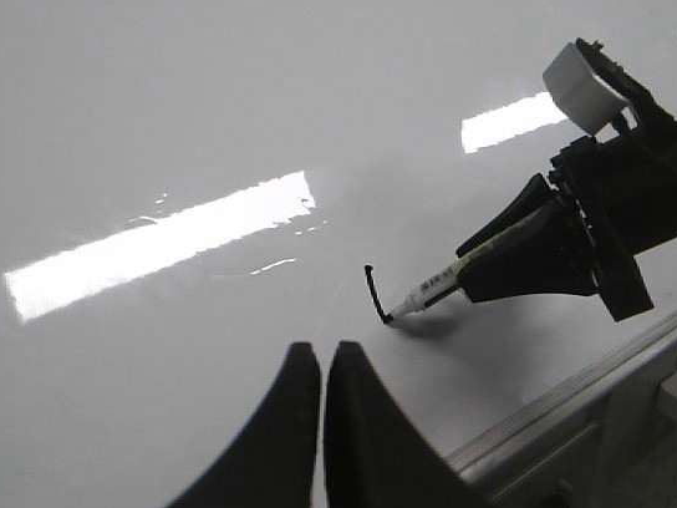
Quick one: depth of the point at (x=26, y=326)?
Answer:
30.1 cm
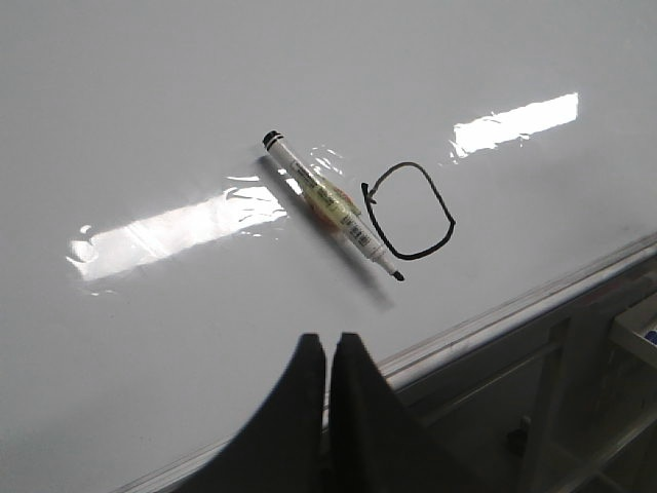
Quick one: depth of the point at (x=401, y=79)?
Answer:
45.1 cm
